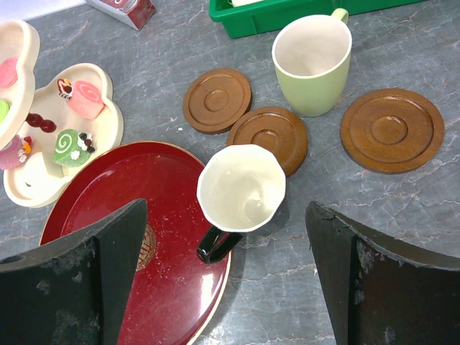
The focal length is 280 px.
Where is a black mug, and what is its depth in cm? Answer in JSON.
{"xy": [241, 188], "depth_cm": 26.9}
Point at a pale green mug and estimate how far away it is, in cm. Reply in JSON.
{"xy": [311, 61], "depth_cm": 35.4}
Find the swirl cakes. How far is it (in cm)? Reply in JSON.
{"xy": [69, 148], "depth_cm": 44.7}
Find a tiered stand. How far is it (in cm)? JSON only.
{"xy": [29, 183], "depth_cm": 46.4}
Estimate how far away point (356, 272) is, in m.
0.094
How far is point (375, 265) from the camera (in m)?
0.081
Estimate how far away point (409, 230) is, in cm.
30.3
